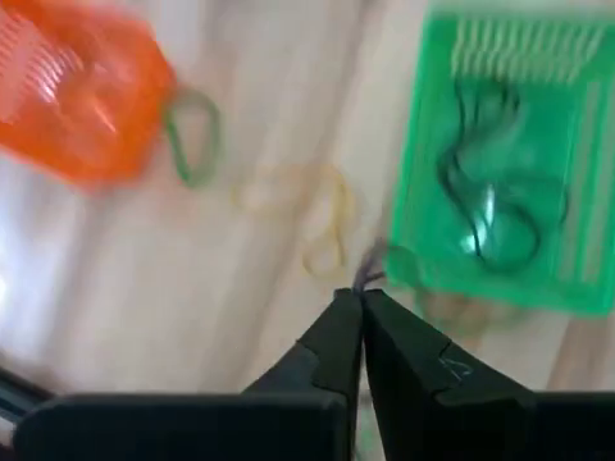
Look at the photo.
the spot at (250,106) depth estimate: 30.2 centimetres.
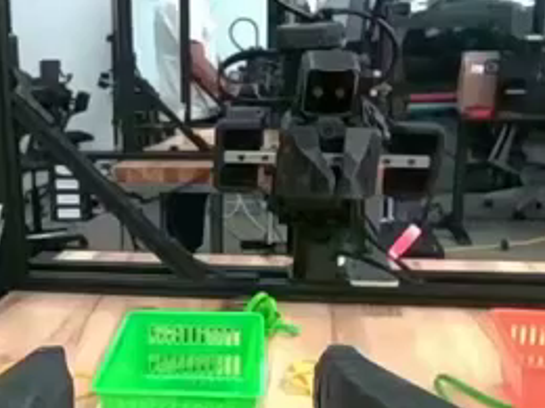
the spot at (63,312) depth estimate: 71.4 centimetres.
